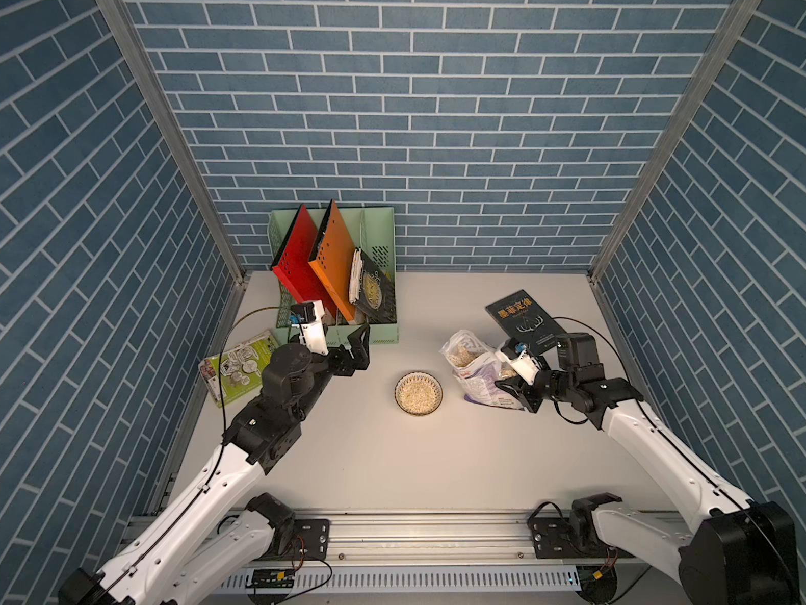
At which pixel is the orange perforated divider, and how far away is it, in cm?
(334, 244), 90.2 cm
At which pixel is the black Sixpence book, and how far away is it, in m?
(377, 301), 1.013 m
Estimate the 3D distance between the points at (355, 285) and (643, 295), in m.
0.791
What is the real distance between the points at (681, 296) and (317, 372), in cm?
86.9
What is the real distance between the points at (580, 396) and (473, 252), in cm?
68.5
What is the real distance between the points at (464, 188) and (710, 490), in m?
0.809
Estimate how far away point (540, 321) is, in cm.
109.5
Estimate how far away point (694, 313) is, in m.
0.862
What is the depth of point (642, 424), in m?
0.531
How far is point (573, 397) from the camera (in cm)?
62.4
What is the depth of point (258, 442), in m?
0.509
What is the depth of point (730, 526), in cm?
40.4
